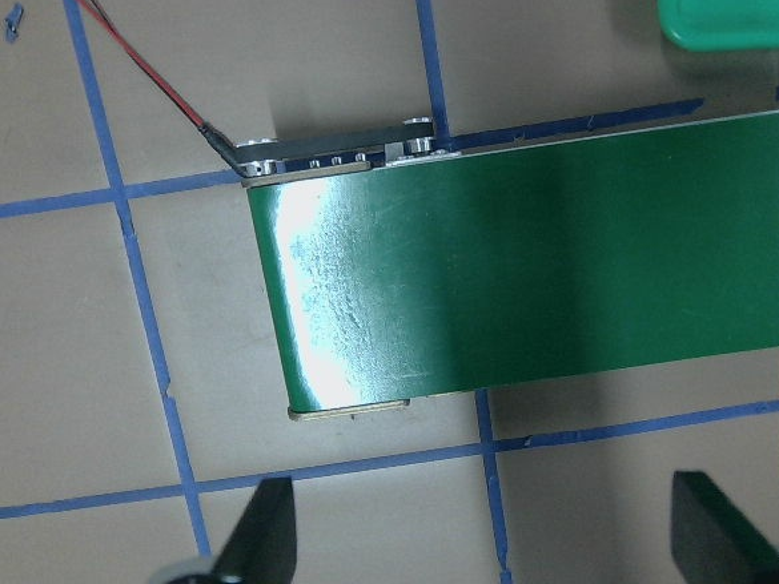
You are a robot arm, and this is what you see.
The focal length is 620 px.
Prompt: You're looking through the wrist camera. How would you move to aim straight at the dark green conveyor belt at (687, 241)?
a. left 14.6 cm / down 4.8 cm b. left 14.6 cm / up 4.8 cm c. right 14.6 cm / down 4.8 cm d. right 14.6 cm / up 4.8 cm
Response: d

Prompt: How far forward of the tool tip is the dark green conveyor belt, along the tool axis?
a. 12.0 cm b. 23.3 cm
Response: b

